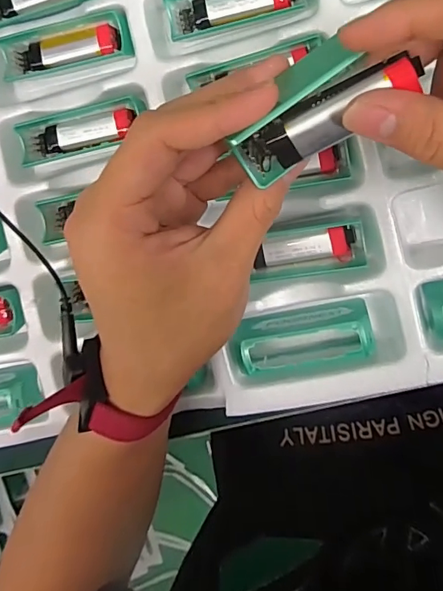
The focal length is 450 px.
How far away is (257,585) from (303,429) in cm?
9.9

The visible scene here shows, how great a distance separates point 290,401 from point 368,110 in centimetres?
19.5

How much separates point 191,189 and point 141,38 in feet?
0.384

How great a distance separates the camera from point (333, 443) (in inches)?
14.07

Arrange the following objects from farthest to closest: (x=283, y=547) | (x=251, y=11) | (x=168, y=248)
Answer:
(x=283, y=547) > (x=251, y=11) > (x=168, y=248)

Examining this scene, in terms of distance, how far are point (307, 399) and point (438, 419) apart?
0.119 metres

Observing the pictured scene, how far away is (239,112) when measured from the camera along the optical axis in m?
0.142

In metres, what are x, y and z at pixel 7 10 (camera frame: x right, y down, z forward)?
(-0.136, -0.177, 0.251)

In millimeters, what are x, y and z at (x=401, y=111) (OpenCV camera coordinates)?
(56, -57, 127)

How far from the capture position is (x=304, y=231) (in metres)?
0.259

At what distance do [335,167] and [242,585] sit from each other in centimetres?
22.3

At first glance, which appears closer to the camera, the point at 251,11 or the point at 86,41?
the point at 251,11

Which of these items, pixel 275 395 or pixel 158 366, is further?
pixel 275 395

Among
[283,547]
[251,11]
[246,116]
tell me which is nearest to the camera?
[246,116]

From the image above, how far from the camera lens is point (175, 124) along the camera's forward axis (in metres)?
0.139

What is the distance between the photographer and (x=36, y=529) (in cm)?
29.9

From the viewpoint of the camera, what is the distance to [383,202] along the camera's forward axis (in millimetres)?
242

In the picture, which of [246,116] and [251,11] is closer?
[246,116]

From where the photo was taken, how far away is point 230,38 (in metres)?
0.247

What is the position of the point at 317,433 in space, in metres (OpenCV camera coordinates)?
(0.069, 0.088, 0.364)

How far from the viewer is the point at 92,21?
0.244 metres

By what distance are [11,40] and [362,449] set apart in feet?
1.156

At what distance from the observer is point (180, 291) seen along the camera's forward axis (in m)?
0.171
